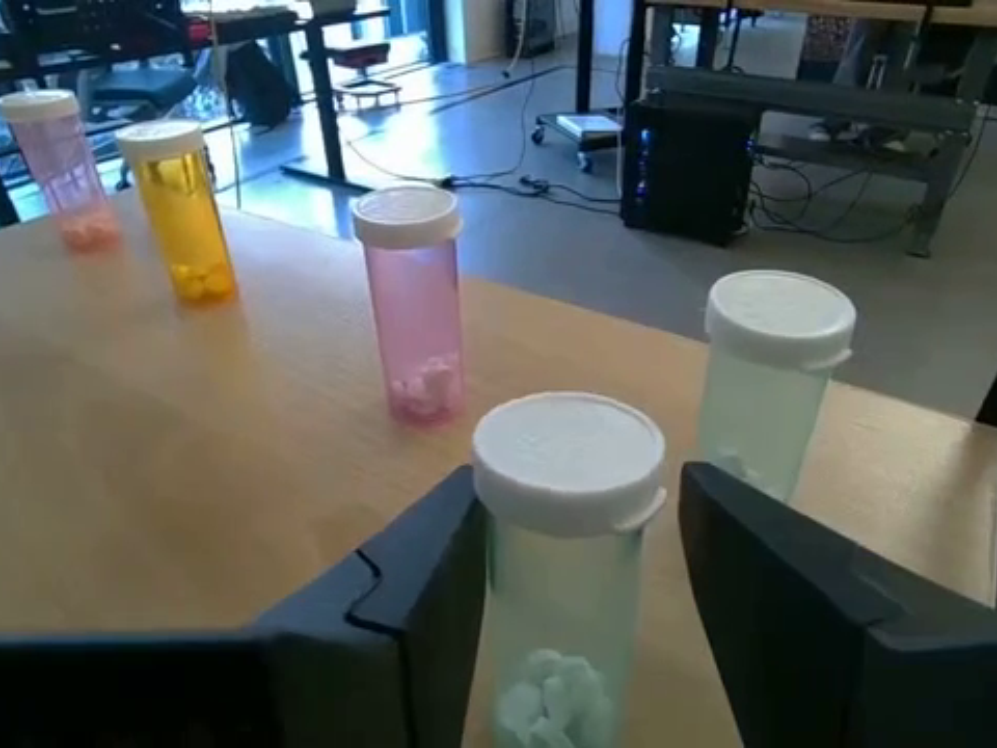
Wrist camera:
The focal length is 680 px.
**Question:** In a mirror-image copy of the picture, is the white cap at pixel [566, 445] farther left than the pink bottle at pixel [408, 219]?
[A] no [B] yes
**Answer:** B

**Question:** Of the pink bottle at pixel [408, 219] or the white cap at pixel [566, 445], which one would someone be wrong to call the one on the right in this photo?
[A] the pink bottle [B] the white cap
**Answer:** A

